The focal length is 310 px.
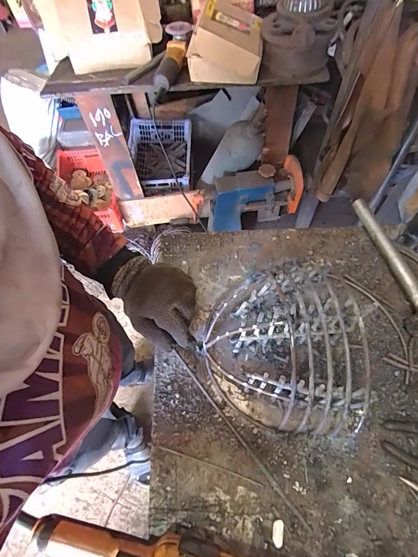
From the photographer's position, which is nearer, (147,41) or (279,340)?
(279,340)

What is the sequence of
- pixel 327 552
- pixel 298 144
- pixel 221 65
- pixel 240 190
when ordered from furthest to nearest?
pixel 298 144, pixel 240 190, pixel 221 65, pixel 327 552

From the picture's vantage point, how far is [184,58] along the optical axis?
95.3 cm

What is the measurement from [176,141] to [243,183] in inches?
25.83

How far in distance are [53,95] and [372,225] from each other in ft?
3.316

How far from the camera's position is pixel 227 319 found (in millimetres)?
466

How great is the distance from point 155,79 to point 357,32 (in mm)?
602

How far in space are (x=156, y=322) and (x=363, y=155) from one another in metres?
0.930

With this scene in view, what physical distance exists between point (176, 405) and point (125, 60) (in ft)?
3.566

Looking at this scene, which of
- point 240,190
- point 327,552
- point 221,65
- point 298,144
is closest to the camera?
point 327,552

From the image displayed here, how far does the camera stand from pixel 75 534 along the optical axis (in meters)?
0.324

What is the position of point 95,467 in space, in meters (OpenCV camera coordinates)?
(-0.426, 0.708, 1.159)

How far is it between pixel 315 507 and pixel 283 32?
113.7 cm

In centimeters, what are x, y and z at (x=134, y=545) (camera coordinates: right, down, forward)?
(-7.7, 27.6, 31.9)

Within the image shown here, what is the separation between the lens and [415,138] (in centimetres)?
104.8

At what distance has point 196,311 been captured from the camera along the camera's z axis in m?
0.475

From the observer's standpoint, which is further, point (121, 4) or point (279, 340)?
point (121, 4)

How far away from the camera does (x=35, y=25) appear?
1644mm

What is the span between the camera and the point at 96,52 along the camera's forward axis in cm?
97.6

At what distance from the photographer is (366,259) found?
1.683 feet

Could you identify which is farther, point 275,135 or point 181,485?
point 275,135

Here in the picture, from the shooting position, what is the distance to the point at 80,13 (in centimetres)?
93.8

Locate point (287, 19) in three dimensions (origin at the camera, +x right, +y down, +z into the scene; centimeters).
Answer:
(22.5, -74.0, 88.2)
